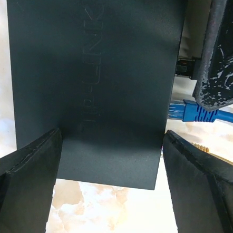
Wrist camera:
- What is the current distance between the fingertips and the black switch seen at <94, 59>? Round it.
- 5 cm
